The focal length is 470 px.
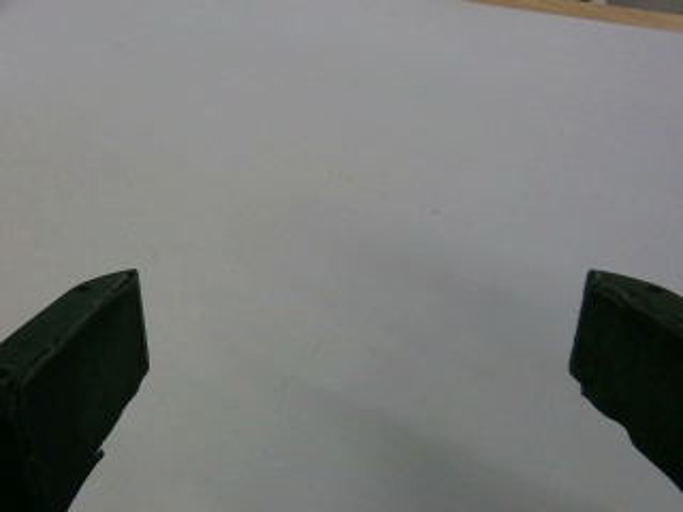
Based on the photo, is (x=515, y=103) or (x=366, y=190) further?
(x=515, y=103)

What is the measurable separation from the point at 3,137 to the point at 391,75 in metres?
0.22

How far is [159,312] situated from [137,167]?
90 mm

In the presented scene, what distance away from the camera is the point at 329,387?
0.15 m

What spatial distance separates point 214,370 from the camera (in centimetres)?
15.0

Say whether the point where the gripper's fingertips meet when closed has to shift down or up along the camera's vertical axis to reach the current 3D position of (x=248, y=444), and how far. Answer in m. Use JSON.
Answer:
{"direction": "down", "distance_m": 0.049}

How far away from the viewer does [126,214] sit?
19.7 cm

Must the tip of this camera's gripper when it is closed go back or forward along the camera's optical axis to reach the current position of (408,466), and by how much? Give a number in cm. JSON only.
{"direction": "forward", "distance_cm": 1.9}

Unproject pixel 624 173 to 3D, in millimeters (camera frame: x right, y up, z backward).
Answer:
(129, 38, -218)

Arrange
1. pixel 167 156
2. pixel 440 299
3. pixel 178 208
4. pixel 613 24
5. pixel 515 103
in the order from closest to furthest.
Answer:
pixel 440 299, pixel 178 208, pixel 167 156, pixel 515 103, pixel 613 24

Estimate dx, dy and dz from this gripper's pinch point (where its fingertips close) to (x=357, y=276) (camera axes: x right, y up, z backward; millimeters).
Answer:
(3, -1, -64)

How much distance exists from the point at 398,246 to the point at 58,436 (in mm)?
140

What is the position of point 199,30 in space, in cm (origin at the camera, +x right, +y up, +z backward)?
(-10.1, 16.0, -32.2)

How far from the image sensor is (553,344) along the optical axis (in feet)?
0.52

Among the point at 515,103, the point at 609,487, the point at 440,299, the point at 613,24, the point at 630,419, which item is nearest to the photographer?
the point at 630,419

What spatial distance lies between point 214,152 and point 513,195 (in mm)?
142

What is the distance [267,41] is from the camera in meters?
0.31

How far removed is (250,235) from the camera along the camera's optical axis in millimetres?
190

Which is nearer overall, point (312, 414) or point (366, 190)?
point (312, 414)

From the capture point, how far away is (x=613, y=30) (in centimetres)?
32.1

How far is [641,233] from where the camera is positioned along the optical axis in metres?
0.19

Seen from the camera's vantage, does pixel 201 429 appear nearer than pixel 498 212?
Yes

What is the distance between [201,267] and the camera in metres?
0.18

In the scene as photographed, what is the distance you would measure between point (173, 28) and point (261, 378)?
0.28 meters

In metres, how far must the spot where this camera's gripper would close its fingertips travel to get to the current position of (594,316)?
0.05

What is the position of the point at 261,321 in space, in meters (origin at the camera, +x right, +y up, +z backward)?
(-0.028, -0.023, -0.162)

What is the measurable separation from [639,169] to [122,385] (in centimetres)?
23.3
